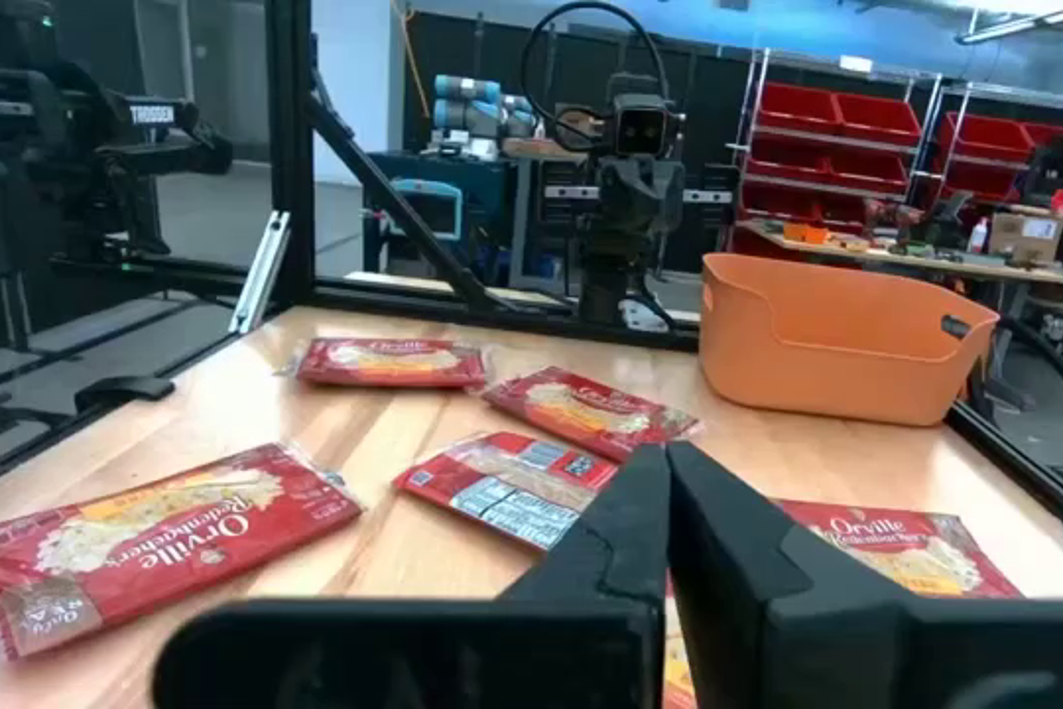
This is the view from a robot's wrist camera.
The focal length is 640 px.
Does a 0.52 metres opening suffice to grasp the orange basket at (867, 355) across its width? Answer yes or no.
Yes

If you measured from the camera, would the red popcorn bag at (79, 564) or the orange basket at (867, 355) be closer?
red popcorn bag

